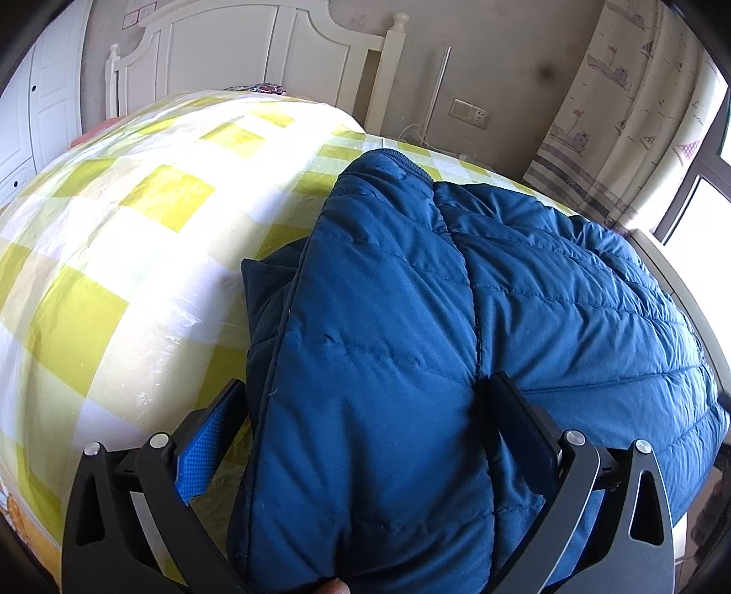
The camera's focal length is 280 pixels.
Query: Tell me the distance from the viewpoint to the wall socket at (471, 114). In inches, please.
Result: ~36.8 in
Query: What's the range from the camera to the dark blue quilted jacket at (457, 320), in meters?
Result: ~0.116 m
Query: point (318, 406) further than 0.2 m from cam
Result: No
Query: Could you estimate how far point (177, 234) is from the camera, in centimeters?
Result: ~14.4 cm
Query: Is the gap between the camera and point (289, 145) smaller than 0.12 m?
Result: No
